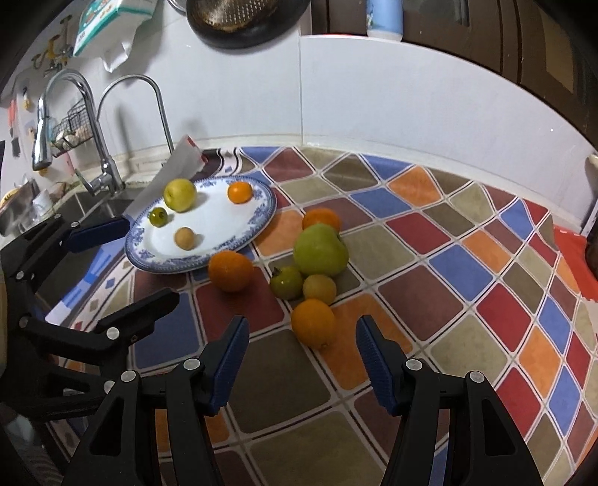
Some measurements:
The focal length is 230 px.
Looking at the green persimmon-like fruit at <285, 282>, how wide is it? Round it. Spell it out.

Three centimetres.

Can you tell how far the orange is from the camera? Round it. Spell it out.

Sixteen centimetres.

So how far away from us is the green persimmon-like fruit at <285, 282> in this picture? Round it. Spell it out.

Nineteen centimetres.

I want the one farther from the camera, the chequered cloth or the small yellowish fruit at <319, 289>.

The chequered cloth.

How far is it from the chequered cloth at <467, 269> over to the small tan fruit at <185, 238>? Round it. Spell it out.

Thirty-two centimetres.

